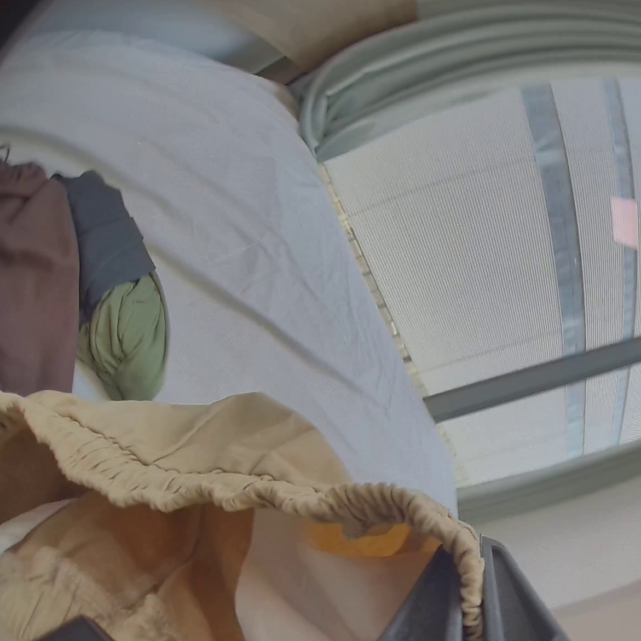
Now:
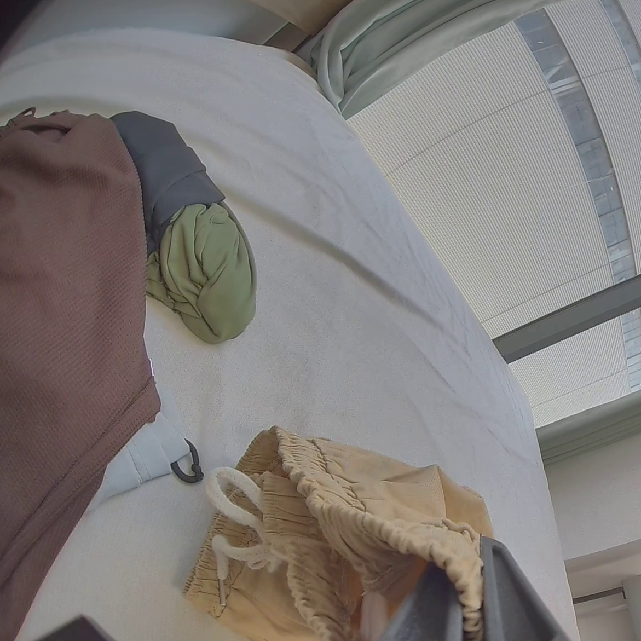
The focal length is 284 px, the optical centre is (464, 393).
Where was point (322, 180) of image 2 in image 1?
[269, 236]
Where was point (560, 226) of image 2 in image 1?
[511, 296]
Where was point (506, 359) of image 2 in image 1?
[438, 418]
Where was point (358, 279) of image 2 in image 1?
[280, 343]
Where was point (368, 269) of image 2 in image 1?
[294, 331]
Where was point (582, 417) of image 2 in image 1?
[516, 478]
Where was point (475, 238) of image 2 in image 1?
[427, 296]
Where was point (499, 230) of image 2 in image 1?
[451, 292]
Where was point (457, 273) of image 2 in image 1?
[406, 327]
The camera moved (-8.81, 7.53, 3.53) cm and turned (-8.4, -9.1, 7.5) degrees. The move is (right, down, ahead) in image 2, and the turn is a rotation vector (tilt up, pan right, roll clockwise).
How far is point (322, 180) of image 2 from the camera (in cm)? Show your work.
Match in image 1: (269, 236)
Lens distortion: too large to triangulate
Depth by eye ≈ 43.1 cm
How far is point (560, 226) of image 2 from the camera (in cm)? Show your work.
Match in image 1: (511, 296)
Lens distortion: too large to triangulate
Depth by eye ≈ 112.6 cm
